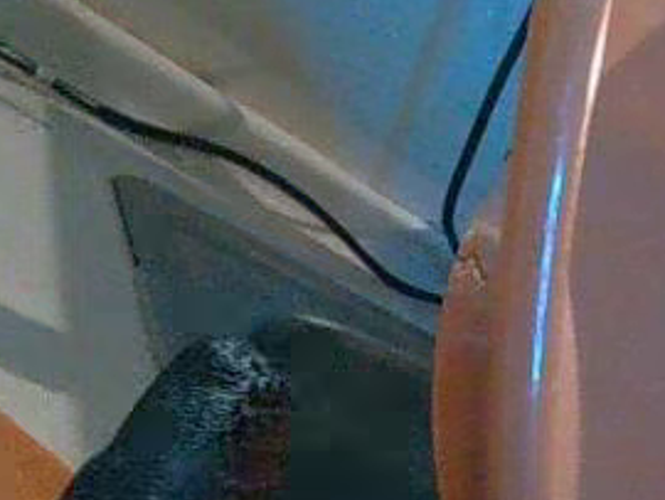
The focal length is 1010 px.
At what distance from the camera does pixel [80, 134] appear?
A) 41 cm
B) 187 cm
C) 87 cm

A)

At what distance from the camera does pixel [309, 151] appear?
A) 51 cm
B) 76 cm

A)

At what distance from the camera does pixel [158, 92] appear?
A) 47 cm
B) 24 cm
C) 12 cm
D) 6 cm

A)

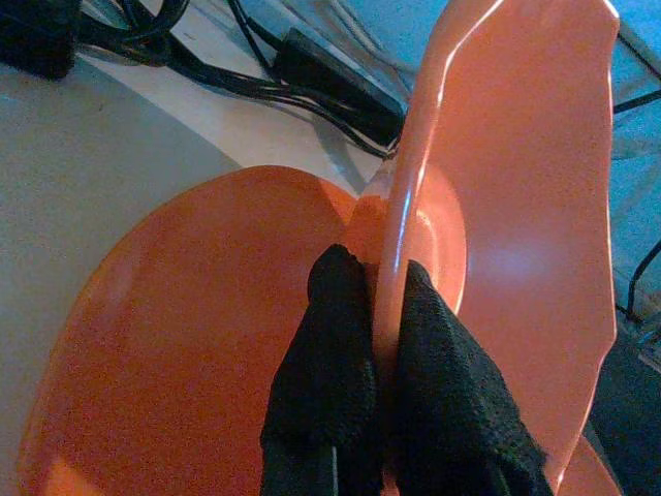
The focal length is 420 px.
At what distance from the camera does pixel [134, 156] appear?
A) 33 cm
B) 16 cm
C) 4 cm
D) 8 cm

B)

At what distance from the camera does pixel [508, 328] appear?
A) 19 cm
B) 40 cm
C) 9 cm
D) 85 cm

A)

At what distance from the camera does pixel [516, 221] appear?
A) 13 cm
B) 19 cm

B)

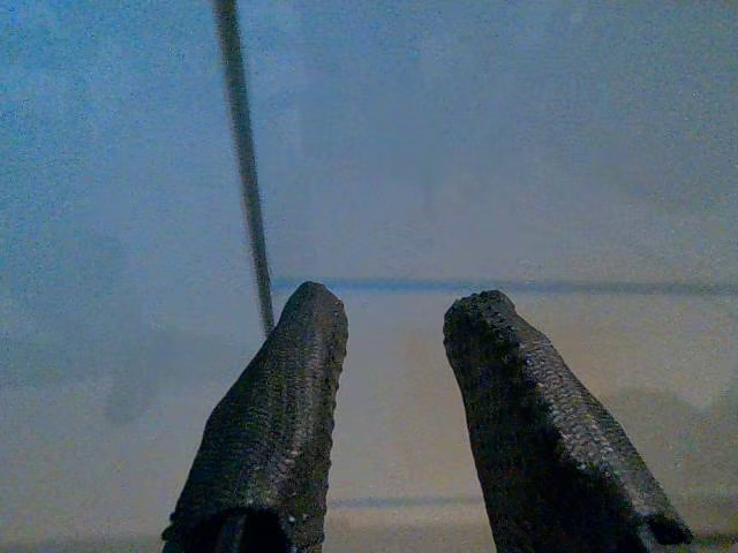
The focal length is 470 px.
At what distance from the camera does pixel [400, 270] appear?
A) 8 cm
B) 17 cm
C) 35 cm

B)

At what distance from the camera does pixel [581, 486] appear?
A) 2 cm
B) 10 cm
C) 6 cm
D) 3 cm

C)

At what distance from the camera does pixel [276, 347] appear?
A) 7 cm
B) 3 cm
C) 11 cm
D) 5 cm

A)

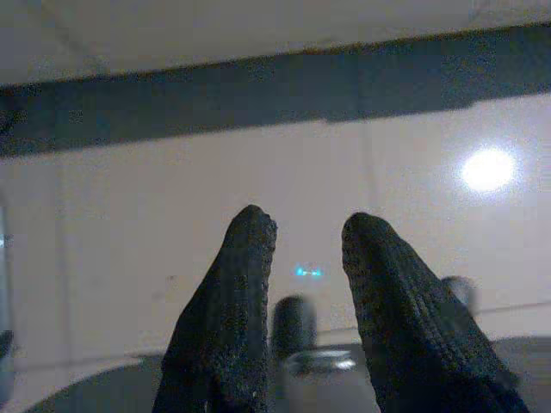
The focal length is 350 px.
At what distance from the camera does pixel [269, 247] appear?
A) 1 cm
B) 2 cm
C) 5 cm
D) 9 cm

D)

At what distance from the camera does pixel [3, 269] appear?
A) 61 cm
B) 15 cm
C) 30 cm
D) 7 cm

A)

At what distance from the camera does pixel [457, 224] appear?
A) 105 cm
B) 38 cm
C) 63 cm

C)

